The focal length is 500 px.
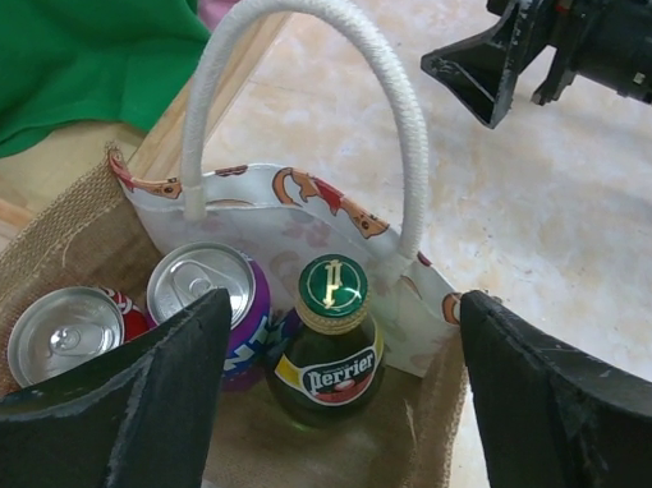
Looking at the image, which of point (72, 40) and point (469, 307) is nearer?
point (469, 307)

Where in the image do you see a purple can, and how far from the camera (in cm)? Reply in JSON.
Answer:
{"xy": [243, 339], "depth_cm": 25.5}

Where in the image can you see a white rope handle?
[405, 124]

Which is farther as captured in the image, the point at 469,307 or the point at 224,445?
the point at 224,445

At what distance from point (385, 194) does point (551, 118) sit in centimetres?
18.0

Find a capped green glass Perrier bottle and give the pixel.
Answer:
(330, 360)

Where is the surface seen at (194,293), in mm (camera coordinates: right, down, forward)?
(-66, 25, 255)

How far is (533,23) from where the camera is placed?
27.1cm

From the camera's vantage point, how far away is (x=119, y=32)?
1.289 ft

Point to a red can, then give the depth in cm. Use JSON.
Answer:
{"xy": [70, 336], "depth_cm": 24.0}

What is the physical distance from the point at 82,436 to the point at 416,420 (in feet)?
0.928

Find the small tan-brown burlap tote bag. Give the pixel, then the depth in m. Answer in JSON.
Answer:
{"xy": [55, 226], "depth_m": 0.237}

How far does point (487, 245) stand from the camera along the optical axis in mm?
392

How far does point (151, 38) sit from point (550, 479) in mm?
418

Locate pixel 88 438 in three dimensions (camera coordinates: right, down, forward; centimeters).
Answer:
(-3.3, 2.7, 7.0)

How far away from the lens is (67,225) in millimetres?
242

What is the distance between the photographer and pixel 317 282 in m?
0.179

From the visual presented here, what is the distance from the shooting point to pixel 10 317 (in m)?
0.236

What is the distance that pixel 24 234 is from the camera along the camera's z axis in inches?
8.72

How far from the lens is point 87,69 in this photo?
0.420 m

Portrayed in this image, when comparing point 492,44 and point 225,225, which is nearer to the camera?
point 225,225

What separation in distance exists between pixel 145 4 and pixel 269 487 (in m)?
0.341
